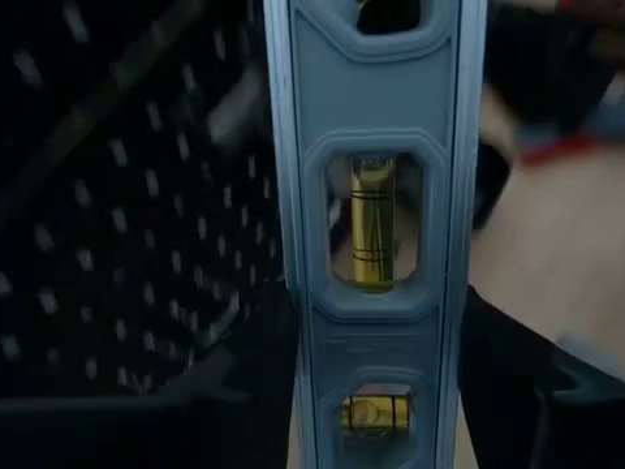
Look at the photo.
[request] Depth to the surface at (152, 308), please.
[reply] 13 in.
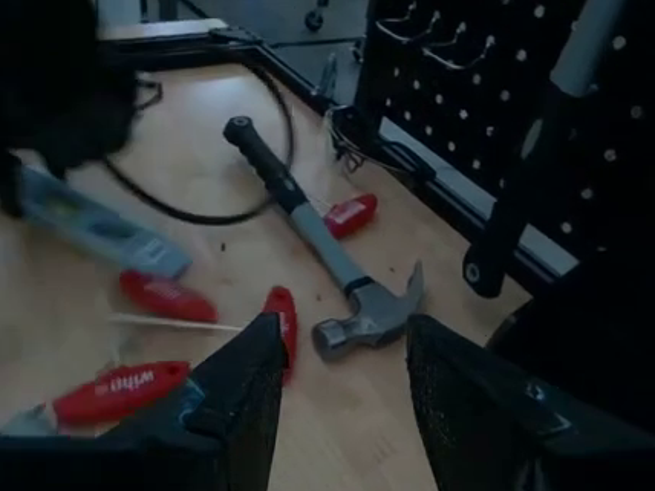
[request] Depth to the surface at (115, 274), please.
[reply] 14 in.
